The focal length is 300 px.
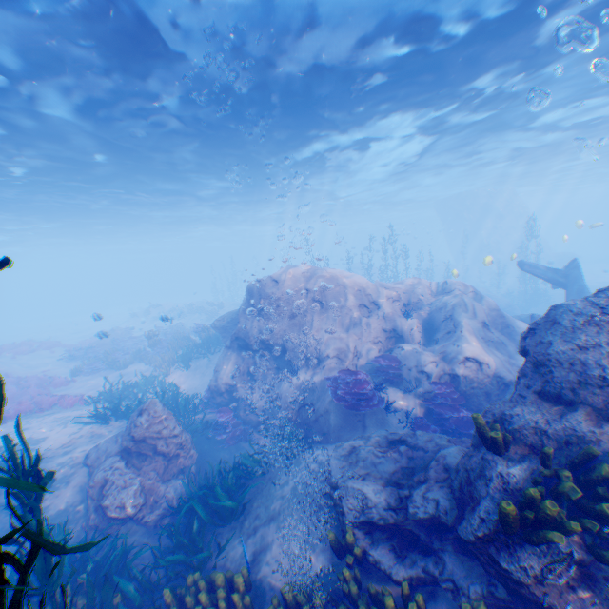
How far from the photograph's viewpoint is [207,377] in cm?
1719

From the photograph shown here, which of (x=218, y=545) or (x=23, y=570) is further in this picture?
(x=218, y=545)

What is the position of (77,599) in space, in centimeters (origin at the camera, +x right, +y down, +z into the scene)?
(-406, 529, 545)

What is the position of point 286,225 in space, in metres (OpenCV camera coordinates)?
(-3.30, -14.89, 57.06)

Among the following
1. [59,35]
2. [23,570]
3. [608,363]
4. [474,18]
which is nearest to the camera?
[23,570]

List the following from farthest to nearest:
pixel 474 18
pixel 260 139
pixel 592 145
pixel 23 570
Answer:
1. pixel 592 145
2. pixel 260 139
3. pixel 474 18
4. pixel 23 570

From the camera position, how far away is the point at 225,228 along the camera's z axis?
172ft

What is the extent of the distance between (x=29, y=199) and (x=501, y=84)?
3126 cm

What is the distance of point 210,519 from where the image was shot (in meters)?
6.71

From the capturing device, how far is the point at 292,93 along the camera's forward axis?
12.7 meters

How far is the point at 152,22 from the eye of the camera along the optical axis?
837 centimetres

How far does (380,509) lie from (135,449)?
24.7 ft

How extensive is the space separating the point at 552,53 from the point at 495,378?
13063mm

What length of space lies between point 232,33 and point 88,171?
48.5ft

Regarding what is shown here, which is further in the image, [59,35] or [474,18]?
[474,18]

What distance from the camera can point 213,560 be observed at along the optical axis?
611cm

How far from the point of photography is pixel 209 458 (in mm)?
10570

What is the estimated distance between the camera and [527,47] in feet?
37.4

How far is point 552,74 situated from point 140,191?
87.1 ft

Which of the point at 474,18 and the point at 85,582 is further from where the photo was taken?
the point at 474,18

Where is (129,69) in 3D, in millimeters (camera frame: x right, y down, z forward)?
(-5824, -7823, 10156)

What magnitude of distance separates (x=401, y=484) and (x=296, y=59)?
42.7 ft

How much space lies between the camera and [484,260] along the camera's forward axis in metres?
17.7
